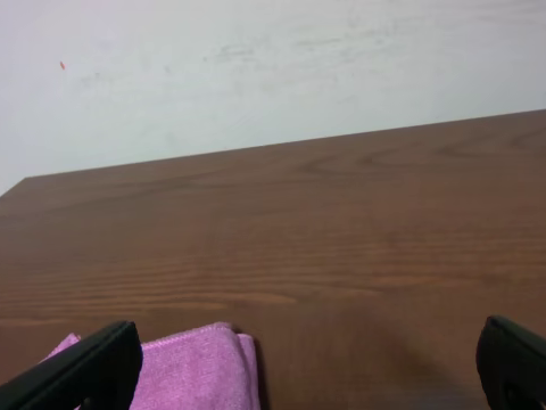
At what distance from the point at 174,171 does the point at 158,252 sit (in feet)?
0.718

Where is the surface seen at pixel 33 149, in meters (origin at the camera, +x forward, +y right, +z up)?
(0.700, -0.431, 0.100)

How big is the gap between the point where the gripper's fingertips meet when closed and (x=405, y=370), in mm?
196

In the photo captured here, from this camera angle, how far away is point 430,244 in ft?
1.146

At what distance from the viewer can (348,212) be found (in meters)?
0.422

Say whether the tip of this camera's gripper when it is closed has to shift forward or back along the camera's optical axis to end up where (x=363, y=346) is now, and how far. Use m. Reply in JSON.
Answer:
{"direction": "forward", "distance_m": 0.178}

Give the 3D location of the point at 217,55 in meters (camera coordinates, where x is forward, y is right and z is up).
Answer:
(0.575, -0.083, 0.230)

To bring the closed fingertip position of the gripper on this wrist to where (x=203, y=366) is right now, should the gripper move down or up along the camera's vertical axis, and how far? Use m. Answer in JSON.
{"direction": "down", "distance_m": 0.073}

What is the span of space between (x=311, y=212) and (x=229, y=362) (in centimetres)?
22.5

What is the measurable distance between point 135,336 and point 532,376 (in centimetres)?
9.0

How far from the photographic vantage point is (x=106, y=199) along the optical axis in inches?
22.68

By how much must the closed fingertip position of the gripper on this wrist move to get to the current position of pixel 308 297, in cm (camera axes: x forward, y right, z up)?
(23.2, 2.6, -4.8)

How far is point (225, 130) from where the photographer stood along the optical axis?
63.9 cm

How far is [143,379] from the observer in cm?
24.8

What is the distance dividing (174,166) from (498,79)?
0.538 meters

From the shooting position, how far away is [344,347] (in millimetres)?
277

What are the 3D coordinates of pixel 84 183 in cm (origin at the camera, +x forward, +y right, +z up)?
(64.5, -31.5, 3.5)

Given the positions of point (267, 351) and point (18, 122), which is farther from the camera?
point (18, 122)

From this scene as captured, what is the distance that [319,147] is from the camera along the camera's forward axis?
0.590 m

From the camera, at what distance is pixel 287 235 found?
0.409m

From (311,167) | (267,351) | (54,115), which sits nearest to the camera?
(267,351)

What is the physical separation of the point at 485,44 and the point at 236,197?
43.0 cm

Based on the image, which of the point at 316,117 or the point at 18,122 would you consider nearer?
the point at 316,117

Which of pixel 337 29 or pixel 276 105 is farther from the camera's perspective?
pixel 276 105

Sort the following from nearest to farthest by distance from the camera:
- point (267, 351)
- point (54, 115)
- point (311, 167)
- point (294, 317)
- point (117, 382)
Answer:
1. point (117, 382)
2. point (267, 351)
3. point (294, 317)
4. point (311, 167)
5. point (54, 115)

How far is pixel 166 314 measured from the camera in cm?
34.5

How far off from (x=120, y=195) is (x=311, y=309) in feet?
1.271
